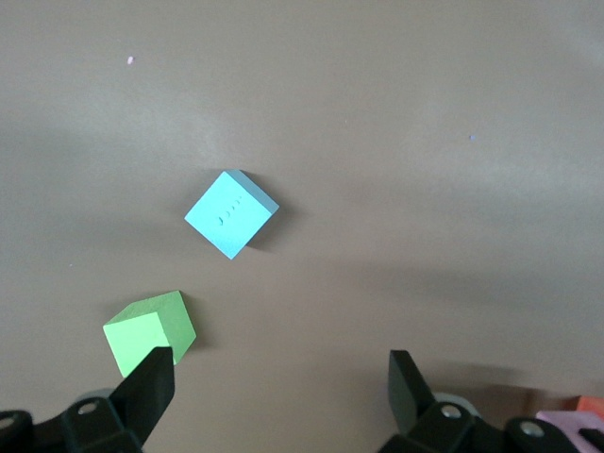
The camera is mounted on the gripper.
Question: Is the small light blue foam cube to your left, gripper-wise? Return a boolean.
Answer: True

Question: In the tool frame, what's the up-or-down component of the offset to the small light blue foam cube from the tool axis? No need to be exact. Don't use digits.
Answer: Seven centimetres up.

Question: Along the line the hand is pointing, how far ahead of the fingertips does the small light blue foam cube lie? No need to be exact. Don't use digits.
Answer: Eighteen centimetres.

